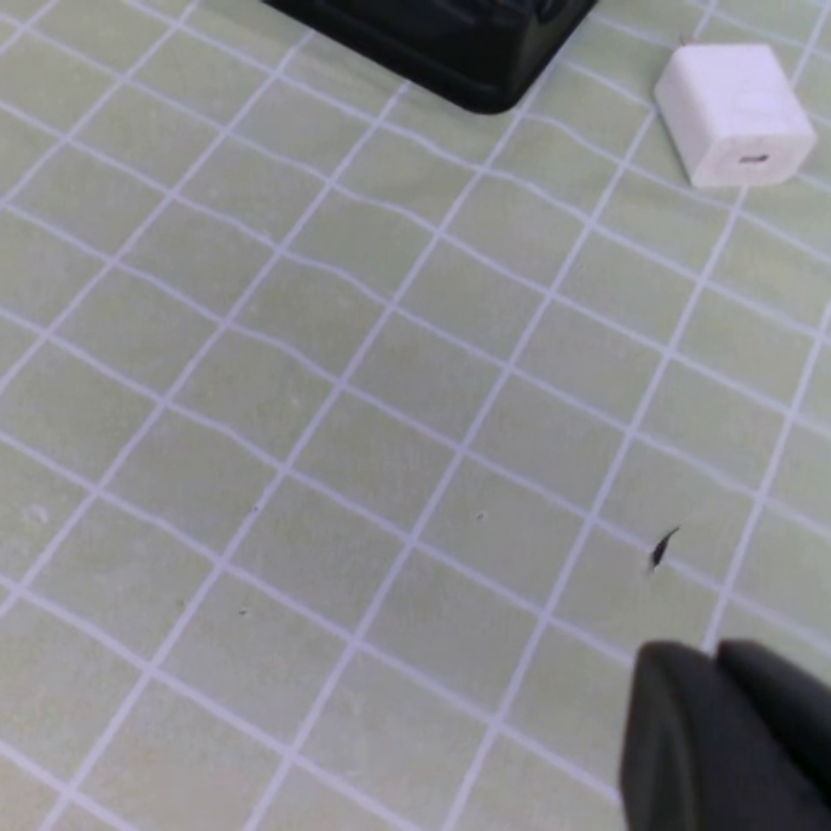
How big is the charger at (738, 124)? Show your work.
Physical span ≈ 6.4 cm
Edges: (704, 44), (765, 185)
Span in the image = √((765 − 704)² + (185 − 44)²) = 154 px
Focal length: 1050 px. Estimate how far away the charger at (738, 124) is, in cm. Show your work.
Depth = focal length × physical span / span in the image = 1050 × 6.4 / 154 = 43.6 cm
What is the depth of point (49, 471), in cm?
33.6
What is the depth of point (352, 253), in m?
0.397
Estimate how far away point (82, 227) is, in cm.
38.7
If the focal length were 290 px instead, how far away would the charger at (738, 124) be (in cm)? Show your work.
Depth = focal length × physical span / span in the image = 290 × 6.4 / 154 = 12.1 cm
